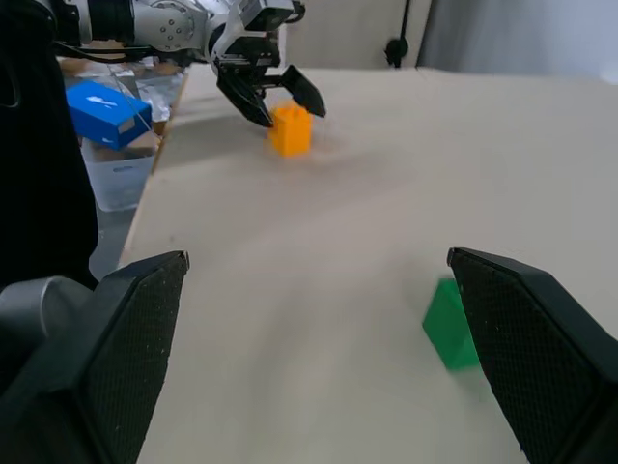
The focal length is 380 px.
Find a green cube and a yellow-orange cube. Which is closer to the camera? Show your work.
Green cube: at (454, 347), depth: about 18.7 cm
Yellow-orange cube: at (291, 132), depth: about 38.6 cm
Depths: 18.7 < 38.6
Closer: green cube
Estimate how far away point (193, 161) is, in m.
0.40
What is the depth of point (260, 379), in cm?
18.7
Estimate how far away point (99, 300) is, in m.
0.07
